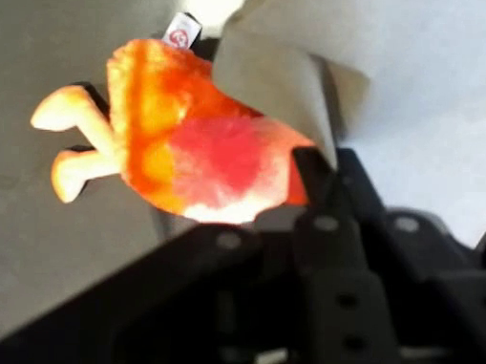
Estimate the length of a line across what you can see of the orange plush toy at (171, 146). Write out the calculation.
True size ≈ 8.2 cm
Opposite edges: (162, 210), (186, 49)
Size in the image = √((186 - 162)² + (210 - 49)²) = 163 px
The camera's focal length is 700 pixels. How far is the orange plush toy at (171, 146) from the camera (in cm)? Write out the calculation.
Distance from the camera = focal length × true size / size in the image = 700 × 8.2 / 163 = 35.2 cm
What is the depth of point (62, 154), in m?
0.424
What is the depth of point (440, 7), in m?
0.148
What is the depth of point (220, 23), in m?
0.396
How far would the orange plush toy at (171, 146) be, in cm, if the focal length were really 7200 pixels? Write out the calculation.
Distance from the camera = focal length × true size / size in the image = 7200 × 8.2 / 163 = 362.2 cm
